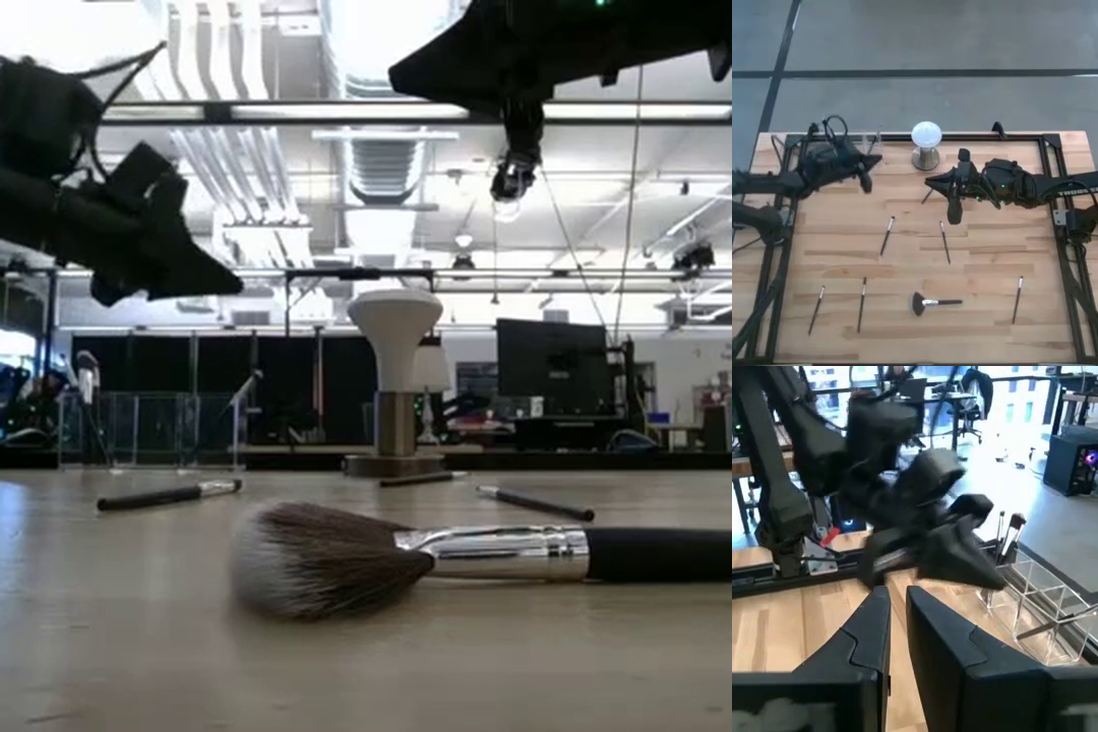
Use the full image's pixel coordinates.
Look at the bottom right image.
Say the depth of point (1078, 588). Roughly 1989 mm.
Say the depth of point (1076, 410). Roughly 3648 mm.
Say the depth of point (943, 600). Roughly 553 mm.
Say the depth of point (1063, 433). Roughly 3324 mm.
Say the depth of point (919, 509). Roughly 333 mm.
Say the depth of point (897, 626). Roughly 494 mm.
